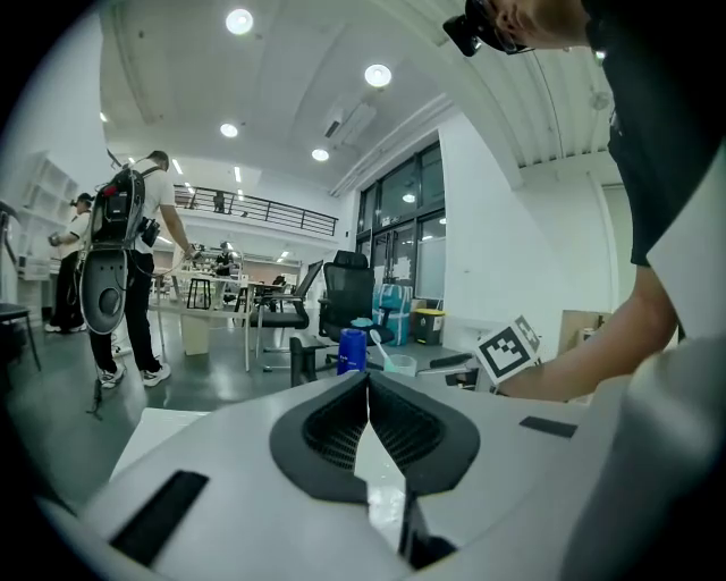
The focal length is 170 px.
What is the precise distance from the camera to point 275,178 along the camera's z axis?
16.111 feet

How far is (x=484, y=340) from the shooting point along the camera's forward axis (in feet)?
0.66

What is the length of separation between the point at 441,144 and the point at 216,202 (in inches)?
246.11

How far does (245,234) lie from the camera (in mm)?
4466

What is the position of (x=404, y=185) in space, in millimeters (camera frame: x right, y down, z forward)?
(1062, -2726, 4045)

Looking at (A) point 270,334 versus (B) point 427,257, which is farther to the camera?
(B) point 427,257

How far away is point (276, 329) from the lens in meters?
2.62

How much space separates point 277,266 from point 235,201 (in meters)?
3.13

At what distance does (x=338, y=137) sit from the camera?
383.8cm

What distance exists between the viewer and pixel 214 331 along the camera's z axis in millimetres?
1871

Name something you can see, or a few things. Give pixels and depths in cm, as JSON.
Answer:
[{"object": "bottle", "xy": [353, 350], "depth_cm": 30.5}]

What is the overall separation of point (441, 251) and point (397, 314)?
170.6 cm

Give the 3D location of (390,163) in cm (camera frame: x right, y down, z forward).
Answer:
(73.9, -345.6, 408.7)

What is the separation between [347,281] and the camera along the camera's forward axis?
1.60 meters

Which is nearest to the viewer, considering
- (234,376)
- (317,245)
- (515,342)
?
(515,342)

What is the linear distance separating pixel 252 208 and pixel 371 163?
12.884 feet

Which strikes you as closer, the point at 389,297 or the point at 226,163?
the point at 389,297

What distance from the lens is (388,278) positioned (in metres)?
4.21
